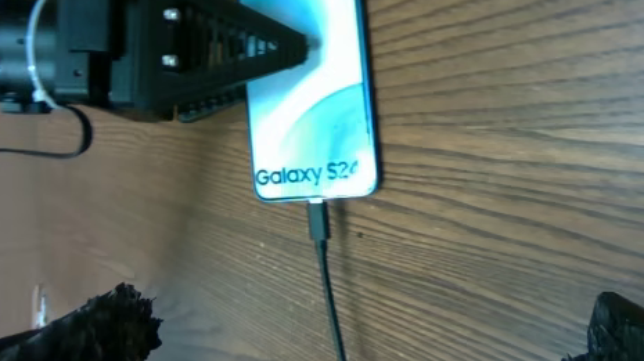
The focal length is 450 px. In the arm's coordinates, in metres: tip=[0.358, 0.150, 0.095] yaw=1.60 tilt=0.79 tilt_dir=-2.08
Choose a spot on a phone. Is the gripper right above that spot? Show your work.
Phone: at (312, 123)
Going straight down, the gripper lands at: (554, 228)
Gap right in the picture ≈ -0.129 m
Gap up in the picture ≈ 0.040 m
Picture right, in the arm's axes = (cos(yaw), sin(yaw)) = (cos(1.60), sin(1.60)) = (-0.029, 1.000)
Picture up, in the arm's axes = (-sin(yaw), cos(yaw)) = (-1.000, -0.029)
Move = gap right × picture right + gap up × picture up = -0.129 × (-0.029, 1.000) + 0.040 × (-1.000, -0.029) = (-0.036, -0.130) m
Goal = tip + move = (0.358, 0.150) + (-0.036, -0.130) = (0.322, 0.020) m
Length of the move = √((-0.036)² + (-0.130)²) = 0.135 m
Lined up (within 0.02 m)? 0.135 ≥ 0.02, so no
